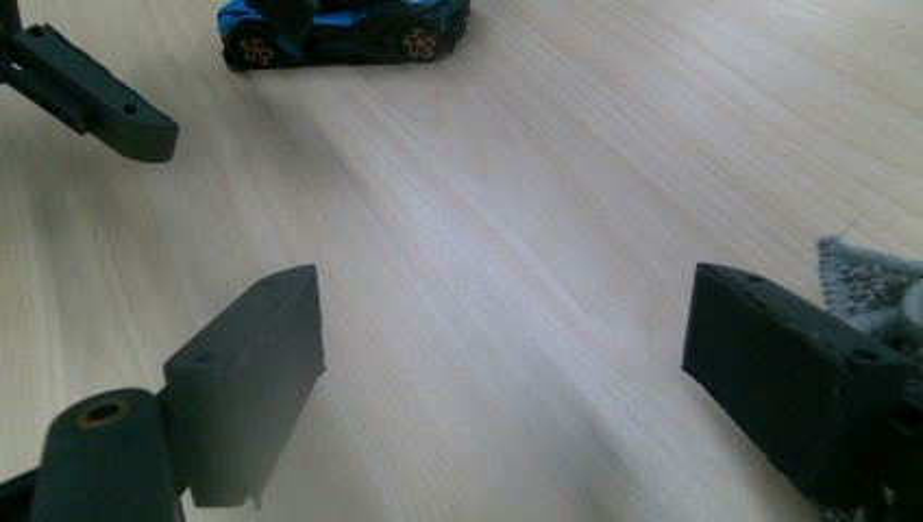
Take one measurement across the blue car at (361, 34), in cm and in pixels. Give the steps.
Real span ≈ 12.5 cm
Opposite edges: (220, 34), (460, 34)
Span in the image = 460 − 220 = 240 px
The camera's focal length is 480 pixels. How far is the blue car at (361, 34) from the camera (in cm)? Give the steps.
Depth = focal length × real span ÷ span in the image = 480 × 12.5 ÷ 240 = 25.0 cm
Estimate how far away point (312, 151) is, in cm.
22.4
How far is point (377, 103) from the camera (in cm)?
23.7
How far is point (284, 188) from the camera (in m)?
0.214
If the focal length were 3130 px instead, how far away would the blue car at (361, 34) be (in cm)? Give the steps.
Depth = focal length × real span ÷ span in the image = 3130 × 12.5 ÷ 240 = 163.0 cm
